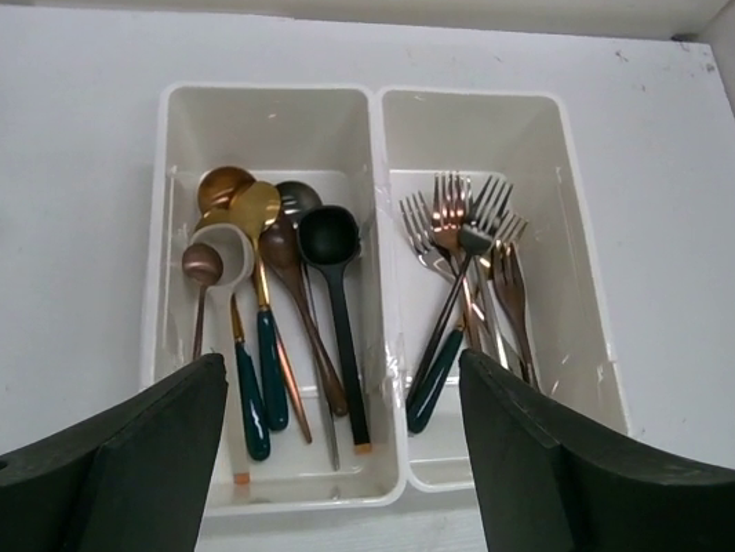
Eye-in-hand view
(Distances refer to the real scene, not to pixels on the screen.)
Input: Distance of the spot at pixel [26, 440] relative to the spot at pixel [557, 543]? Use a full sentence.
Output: The straight-line distance between the spot at pixel [557, 543] and the spot at pixel [26, 440] is 38.3 cm.
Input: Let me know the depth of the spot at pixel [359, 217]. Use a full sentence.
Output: The scene depth at the spot at pixel [359, 217] is 40.4 cm.
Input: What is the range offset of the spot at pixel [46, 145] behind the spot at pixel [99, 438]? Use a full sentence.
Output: Depth-wise, the spot at pixel [46, 145] exceeds the spot at pixel [99, 438] by 34.1 cm.
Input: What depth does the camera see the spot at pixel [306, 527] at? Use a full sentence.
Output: From the viewpoint of this photo, the spot at pixel [306, 527] is 35.9 cm away.
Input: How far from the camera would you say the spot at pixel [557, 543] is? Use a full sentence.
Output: The distance between the lens and the spot at pixel [557, 543] is 7.4 cm.
